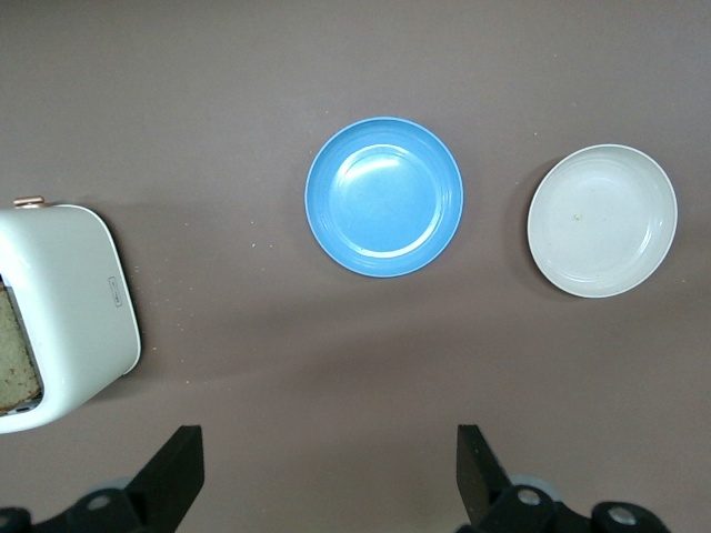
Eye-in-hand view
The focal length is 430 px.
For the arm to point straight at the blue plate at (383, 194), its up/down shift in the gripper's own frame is 4.9 inches up.
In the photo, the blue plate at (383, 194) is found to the right of the gripper.
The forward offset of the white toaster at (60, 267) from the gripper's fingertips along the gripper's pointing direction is 11.0 inches.
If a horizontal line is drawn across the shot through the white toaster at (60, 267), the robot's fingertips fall below it.
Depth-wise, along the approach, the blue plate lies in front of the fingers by 15.8 inches.
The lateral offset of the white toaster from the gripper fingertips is 11.8 inches left.
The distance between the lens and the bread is 15.9 inches.
